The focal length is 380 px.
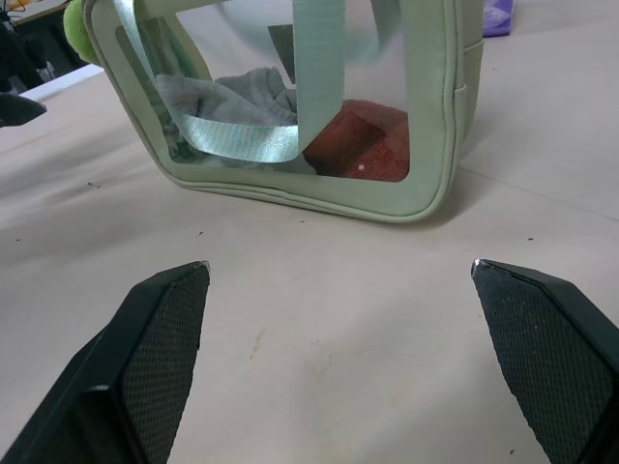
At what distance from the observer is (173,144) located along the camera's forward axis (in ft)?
0.994

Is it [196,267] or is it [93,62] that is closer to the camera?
[196,267]

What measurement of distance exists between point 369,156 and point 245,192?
10.7 centimetres

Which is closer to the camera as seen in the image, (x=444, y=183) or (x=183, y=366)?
(x=183, y=366)

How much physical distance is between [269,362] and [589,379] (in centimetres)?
13.7

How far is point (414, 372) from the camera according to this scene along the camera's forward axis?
0.513 ft

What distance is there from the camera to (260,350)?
184 millimetres

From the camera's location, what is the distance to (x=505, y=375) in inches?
3.43

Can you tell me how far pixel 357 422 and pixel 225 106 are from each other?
8.00 inches

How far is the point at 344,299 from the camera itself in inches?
7.69

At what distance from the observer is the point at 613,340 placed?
62 mm

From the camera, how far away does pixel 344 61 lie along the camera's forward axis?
18.3 cm

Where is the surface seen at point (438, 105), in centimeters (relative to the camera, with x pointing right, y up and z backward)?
(6.3, 6.0, -17.8)

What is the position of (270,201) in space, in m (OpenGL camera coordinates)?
(-0.024, 0.022, -0.275)

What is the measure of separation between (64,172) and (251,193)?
0.807 feet

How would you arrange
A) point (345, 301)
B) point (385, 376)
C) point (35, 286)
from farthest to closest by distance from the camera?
point (35, 286)
point (345, 301)
point (385, 376)

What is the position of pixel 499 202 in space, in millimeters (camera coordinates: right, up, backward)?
(114, 17, -220)

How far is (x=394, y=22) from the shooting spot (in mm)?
164

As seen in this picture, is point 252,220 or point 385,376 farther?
point 252,220

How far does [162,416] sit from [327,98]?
0.544 feet

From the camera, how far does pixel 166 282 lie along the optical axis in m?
0.079

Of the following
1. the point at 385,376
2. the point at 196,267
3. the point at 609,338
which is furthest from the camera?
the point at 385,376

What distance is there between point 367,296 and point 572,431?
0.129 metres
